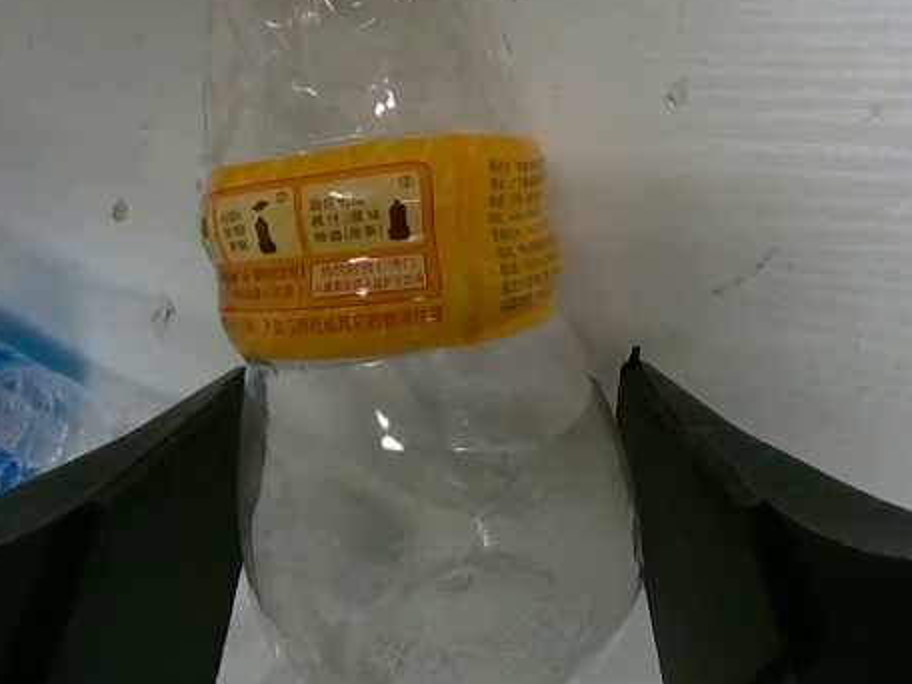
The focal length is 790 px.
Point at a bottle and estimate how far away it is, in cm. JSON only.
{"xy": [439, 525], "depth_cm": 13.3}
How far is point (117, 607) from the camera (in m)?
0.085
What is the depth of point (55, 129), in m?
0.186
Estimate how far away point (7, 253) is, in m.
0.201
